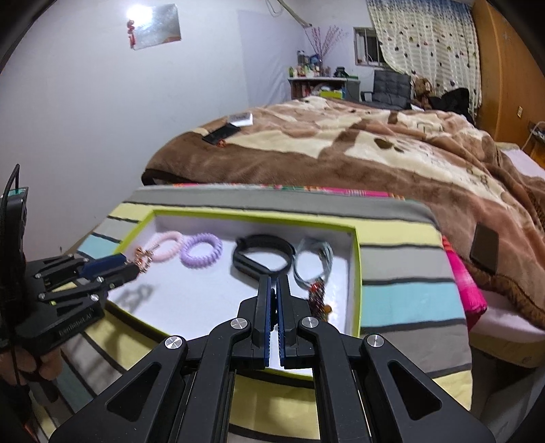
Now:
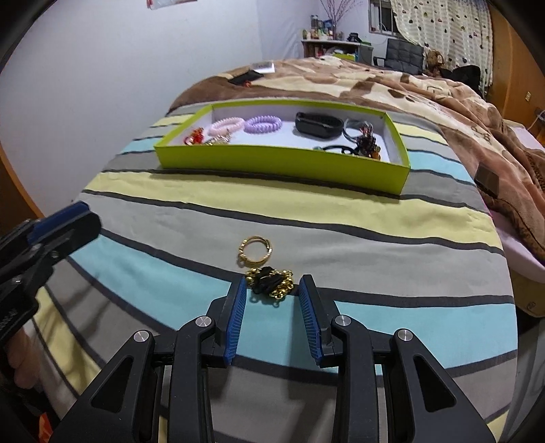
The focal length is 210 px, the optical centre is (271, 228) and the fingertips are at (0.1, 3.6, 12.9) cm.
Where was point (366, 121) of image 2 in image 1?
[327, 243]
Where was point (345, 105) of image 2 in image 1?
[302, 216]
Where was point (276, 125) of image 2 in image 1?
[214, 253]
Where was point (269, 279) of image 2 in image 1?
out of view
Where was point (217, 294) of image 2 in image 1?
out of view
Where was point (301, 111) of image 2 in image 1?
[245, 234]
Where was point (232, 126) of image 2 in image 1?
[171, 247]
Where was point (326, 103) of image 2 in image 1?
[279, 216]
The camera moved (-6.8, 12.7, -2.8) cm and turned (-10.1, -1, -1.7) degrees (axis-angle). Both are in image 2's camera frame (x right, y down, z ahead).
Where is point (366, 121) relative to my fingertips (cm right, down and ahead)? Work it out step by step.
Same point in image 1: (327, 243)
Lens distortion: too large to triangulate
Depth by eye: about 24.7 cm
Right of the camera: about 13.5 cm
Down from the camera: about -15.2 cm
From the fingertips = (right, down, depth) - fingertips = (13.5, -15.2, 24.7) - (0.1, 3.6, 12.9) = (13.4, -18.8, 11.8) cm
Between the fingers? no
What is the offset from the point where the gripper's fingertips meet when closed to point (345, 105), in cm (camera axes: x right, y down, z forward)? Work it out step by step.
Same point in image 1: (302, 216)
Lens distortion: too large to triangulate
Depth by eye: about 24.6 cm
Right of the camera: about 10.5 cm
Down from the camera: about -17.5 cm
From the fingertips = (right, down, depth) - fingertips = (10.5, -17.5, 24.6) - (0.1, 3.6, 12.9) = (10.4, -21.1, 11.7) cm
Between the fingers? no
